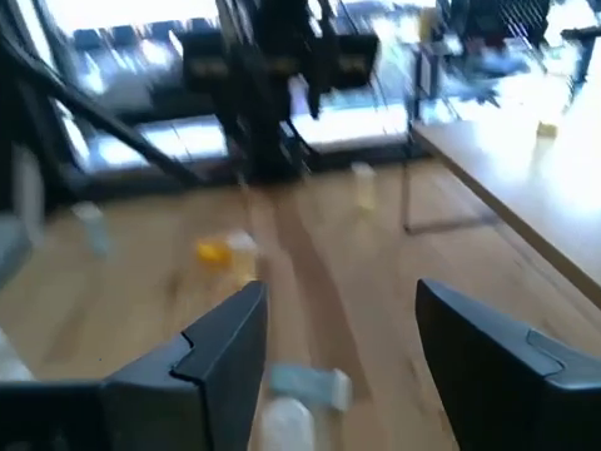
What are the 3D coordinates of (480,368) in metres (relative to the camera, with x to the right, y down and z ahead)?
(0.033, 0.026, 0.073)

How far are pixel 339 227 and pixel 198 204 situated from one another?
0.241 metres

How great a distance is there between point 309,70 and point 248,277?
0.233 meters

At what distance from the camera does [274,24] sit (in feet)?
1.295

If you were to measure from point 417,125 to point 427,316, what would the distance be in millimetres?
402

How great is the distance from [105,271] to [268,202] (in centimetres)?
25.3

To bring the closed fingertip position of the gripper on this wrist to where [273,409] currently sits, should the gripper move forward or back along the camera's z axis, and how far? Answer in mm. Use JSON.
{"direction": "forward", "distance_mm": 152}

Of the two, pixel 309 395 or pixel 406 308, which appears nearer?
pixel 309 395

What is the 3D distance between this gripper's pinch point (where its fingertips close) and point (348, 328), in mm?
302

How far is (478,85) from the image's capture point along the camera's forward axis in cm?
305.9

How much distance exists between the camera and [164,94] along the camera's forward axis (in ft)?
3.343

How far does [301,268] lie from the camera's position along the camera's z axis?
0.489 meters

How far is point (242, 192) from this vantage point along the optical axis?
0.681 meters

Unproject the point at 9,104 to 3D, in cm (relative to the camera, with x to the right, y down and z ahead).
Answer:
(-42.5, -17.6, 59.6)

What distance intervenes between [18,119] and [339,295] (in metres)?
0.544

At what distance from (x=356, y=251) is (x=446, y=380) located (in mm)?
425

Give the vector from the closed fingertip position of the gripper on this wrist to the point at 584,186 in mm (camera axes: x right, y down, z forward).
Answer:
(205, -49, 195)

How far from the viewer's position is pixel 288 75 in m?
0.382

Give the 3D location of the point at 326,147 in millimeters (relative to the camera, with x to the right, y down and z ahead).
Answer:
(50, -149, 774)

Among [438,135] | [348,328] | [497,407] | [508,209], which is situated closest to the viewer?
[497,407]

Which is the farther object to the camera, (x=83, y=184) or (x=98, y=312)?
(x=83, y=184)

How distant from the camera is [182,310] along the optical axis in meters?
0.443

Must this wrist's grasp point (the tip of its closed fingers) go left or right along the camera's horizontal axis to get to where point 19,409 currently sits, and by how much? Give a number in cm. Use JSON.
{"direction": "left", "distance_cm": 3.7}

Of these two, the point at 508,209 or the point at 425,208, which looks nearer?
the point at 508,209

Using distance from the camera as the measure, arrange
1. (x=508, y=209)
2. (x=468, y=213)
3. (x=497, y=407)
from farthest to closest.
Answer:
(x=468, y=213)
(x=508, y=209)
(x=497, y=407)

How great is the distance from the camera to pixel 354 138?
0.810 m

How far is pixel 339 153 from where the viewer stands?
743 millimetres
